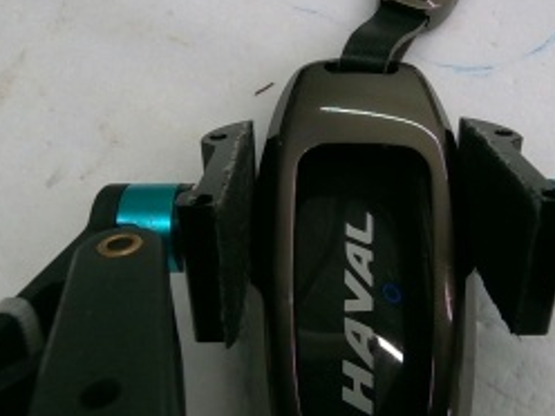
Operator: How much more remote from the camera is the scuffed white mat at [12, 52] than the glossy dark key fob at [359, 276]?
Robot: 4.5 cm
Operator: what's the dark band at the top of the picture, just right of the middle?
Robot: a dark strap
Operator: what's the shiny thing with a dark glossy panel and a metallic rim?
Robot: it's a car key fob.
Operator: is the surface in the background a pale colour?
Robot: yes, the background surface is whitish.
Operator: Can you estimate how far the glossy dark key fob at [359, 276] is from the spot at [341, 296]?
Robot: 0.4 cm
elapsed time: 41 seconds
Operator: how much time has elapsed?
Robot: 41 seconds have elapsed.
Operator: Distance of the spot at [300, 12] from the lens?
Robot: 12.5 cm
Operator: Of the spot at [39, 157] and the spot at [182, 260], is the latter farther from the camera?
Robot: No
